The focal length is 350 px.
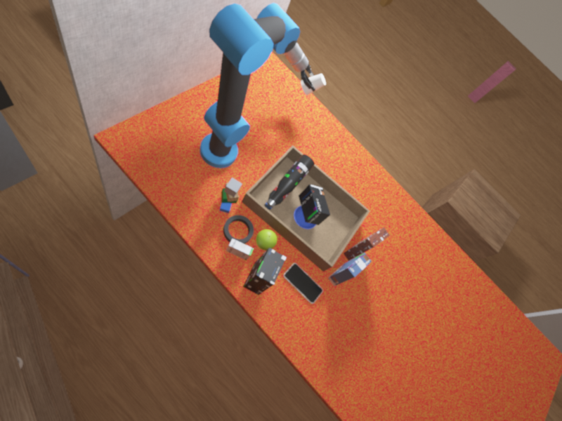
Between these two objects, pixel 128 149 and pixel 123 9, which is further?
pixel 128 149

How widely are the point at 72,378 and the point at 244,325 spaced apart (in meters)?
0.824

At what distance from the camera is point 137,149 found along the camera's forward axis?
1.249 meters

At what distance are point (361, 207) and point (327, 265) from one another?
293 mm

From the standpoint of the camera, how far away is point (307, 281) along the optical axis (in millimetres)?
1248

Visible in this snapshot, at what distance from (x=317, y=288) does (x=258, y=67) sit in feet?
2.498

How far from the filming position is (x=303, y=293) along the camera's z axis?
1226 millimetres

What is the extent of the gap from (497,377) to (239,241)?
3.701ft

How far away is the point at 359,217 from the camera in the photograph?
141.5cm

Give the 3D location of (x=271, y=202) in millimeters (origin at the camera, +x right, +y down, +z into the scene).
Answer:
(-34, -29, 1245)

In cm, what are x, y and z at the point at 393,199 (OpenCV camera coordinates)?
(49.2, -4.8, 153.5)

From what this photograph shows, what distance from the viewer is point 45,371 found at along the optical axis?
1.557 m

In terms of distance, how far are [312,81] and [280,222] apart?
60.2 centimetres

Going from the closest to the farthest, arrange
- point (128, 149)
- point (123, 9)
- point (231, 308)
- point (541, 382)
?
point (123, 9) → point (128, 149) → point (541, 382) → point (231, 308)

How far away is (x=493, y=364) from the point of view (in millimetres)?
1367

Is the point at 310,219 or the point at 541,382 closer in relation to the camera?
the point at 310,219

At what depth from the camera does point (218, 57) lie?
1.394m

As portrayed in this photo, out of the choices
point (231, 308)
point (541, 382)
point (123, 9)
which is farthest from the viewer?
point (231, 308)

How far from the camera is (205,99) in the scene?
4.684ft

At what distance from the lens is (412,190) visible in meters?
2.703

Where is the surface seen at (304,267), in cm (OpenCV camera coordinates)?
(8.6, 20.9, 127.4)

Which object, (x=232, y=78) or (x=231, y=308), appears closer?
(x=232, y=78)

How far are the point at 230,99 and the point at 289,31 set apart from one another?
35.4 cm
